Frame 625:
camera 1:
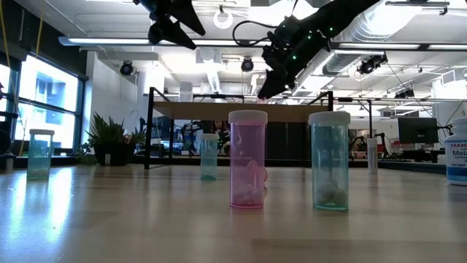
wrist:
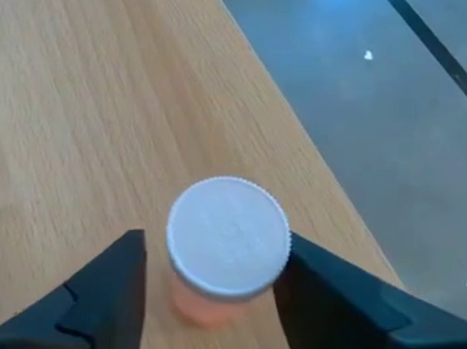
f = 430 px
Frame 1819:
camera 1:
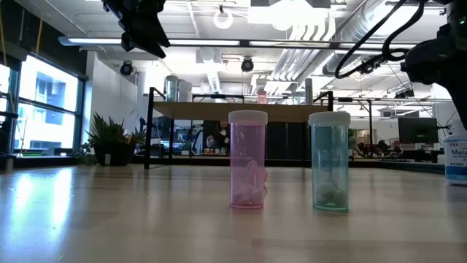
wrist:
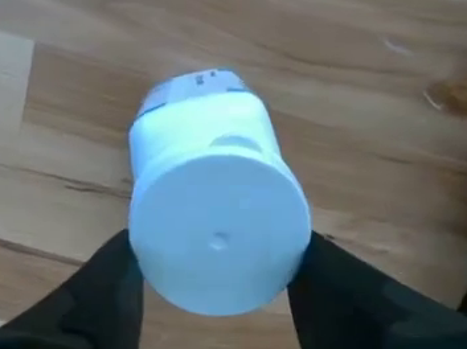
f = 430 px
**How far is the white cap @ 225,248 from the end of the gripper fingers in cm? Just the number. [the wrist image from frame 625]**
2.1

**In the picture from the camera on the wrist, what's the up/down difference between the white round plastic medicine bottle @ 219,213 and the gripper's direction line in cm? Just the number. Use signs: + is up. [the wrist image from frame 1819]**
1.6

